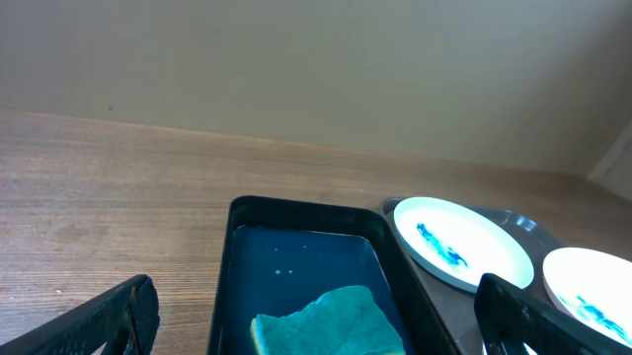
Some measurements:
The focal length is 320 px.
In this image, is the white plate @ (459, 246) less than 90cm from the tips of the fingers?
yep

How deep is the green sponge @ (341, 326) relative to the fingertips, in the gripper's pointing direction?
106mm from the fingertips.

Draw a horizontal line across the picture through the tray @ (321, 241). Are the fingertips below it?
Yep.

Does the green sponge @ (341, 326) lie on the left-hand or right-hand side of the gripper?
For the green sponge @ (341, 326), it's right.

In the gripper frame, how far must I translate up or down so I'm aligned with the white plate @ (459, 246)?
It's 207mm down.

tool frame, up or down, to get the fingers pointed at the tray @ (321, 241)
Go down.

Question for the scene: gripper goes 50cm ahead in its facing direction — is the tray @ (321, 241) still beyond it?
nope

